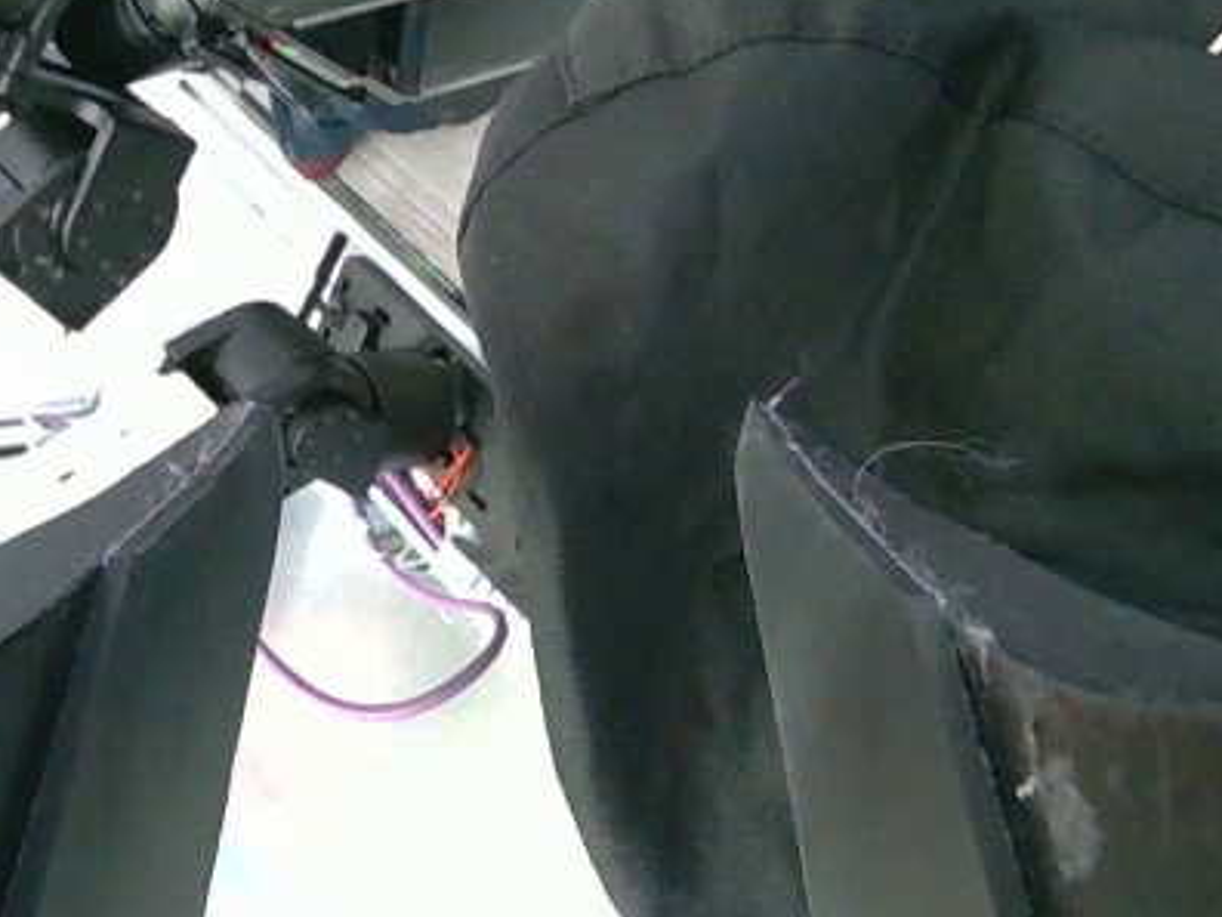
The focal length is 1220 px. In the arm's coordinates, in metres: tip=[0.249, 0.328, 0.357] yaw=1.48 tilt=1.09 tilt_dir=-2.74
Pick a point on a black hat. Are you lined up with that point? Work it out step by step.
Black hat: pixel (1056, 140)
Where the gripper would land if it went straight down: (722, 415)
Error right in the picture ≈ 0.038 m
Error up in the picture ≈ 0.043 m
Picture right, in the arm's axes = (cos(yaw), sin(yaw)) = (cos(1.48), sin(1.48)) = (0.091, 0.996)
Picture up, in the arm's axes = (-sin(yaw), cos(yaw)) = (-0.996, 0.091)
Move = error right · picture right + error up · picture up = 0.038 · (0.091, 0.996) + 0.043 · (-0.996, 0.091) = (-0.039, 0.042) m
New position = tip + move = (0.249, 0.328) + (-0.039, 0.042) = (0.210, 0.370) m
Length of the move = √((-0.039)² + 0.042²) = 0.057 m
Lined up (within 0.02 m)? 0.057 ≥ 0.02, so no
